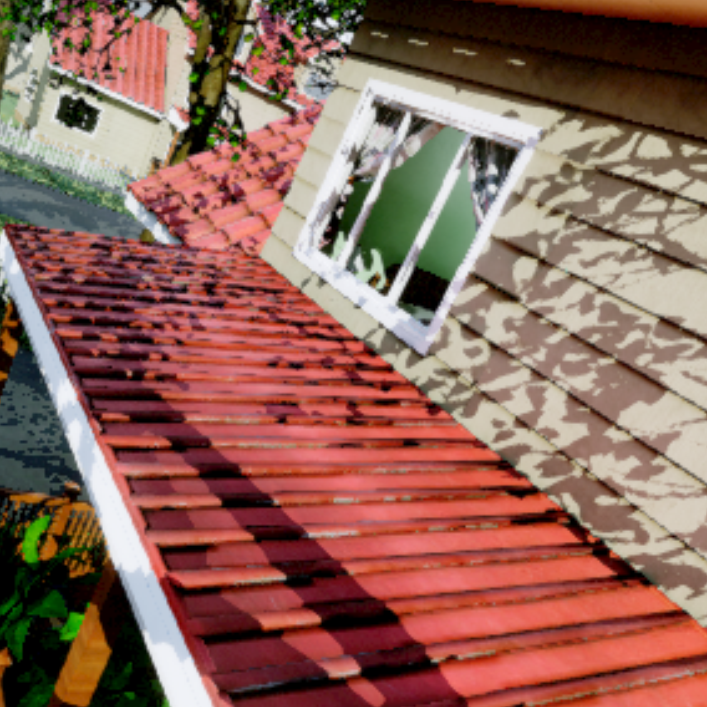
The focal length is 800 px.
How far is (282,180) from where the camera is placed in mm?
10194

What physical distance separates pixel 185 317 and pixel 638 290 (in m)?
2.62

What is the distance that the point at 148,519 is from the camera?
2.83 meters

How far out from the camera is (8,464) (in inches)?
371

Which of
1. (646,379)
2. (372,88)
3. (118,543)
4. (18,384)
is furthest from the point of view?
(18,384)

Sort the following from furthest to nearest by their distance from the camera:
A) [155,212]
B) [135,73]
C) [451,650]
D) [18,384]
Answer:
[135,73] > [18,384] > [155,212] > [451,650]

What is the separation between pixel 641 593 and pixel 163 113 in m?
37.6

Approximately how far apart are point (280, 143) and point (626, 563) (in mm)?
8896

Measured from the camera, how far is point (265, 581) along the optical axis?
266 centimetres

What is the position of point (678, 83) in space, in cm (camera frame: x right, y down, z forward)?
(150, -123, 404)

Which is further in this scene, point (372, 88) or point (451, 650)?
point (372, 88)

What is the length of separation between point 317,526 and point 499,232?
2313 millimetres

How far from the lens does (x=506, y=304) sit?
14.8ft

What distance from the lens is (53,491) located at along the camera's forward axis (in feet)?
30.5

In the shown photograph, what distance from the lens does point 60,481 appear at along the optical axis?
9.60 m

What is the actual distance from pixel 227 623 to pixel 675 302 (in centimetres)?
247

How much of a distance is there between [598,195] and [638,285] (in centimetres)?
59

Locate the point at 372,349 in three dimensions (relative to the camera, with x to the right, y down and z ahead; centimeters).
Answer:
(11, 0, 531)

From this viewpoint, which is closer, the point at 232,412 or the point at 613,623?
the point at 613,623

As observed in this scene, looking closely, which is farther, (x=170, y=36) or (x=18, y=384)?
(x=170, y=36)

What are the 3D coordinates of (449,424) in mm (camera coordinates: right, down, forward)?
(518, 412, 4447)

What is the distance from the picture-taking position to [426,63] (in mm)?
5679

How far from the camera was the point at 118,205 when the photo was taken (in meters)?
31.4
